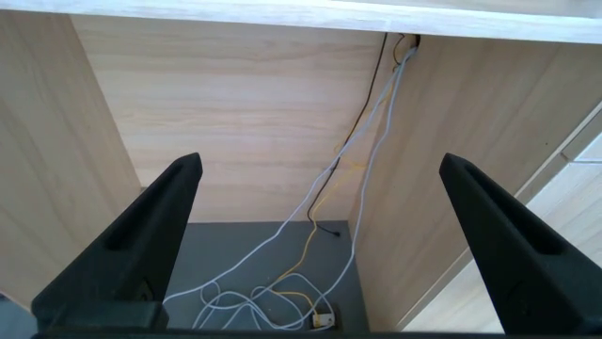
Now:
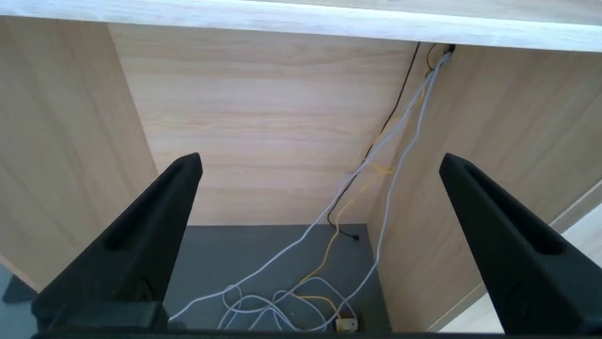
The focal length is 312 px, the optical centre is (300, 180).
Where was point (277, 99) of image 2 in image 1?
[248, 95]
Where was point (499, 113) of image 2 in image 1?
[456, 106]
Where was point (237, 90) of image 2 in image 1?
[207, 87]
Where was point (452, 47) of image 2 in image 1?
[418, 41]
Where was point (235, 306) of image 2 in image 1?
[213, 302]
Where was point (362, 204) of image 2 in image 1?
[342, 201]
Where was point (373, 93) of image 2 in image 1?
[344, 89]
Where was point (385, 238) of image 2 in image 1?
[362, 234]
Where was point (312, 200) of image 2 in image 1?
[291, 196]
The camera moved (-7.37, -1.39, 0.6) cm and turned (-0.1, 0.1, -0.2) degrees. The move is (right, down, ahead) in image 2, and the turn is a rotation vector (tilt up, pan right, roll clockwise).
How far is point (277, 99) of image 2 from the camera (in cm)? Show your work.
Same point in image 1: (248, 95)
Lens distortion: small
Corrected for the turn = (248, 95) rotated by (0.1, -0.1, 0.2) degrees = (248, 94)
Parallax in x = 248 − 277 = -29 px
Pixels from centre = 248 − 300 = -52 px
Depth = (focal length × move right − pixels from centre × move ahead) ÷ parallax = (312 × (-7.37) − (-52) × 0.6) ÷ (-29) = (-2299.44 − (-31.2)) ÷ (-29) = -2268.24 ÷ (-29) = 78.2 cm
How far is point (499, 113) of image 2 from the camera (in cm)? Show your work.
Same point in image 1: (456, 106)
Lens distortion: small
Corrected for the turn = (456, 106) rotated by (0.1, -0.1, 0.2) degrees = (456, 106)
Parallax in x = 456 − 499 = -43 px
Pixels from centre = 456 − 300 = 156 px
Depth = (focal length × move right − pixels from centre × move ahead) ÷ parallax = (312 × (-7.37) − 156 × 0.6) ÷ (-43) = (-2299.44 − 93.6) ÷ (-43) = -2393.04 ÷ (-43) = 55.7 cm
